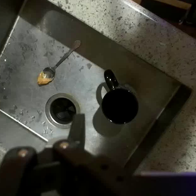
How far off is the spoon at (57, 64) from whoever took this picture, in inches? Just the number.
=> 27.7
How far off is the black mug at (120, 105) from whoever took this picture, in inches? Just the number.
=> 21.2
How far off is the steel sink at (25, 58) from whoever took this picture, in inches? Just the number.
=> 28.5
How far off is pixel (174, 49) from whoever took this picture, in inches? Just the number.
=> 19.2
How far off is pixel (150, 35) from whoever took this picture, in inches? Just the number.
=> 19.4
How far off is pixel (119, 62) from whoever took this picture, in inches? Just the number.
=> 26.5
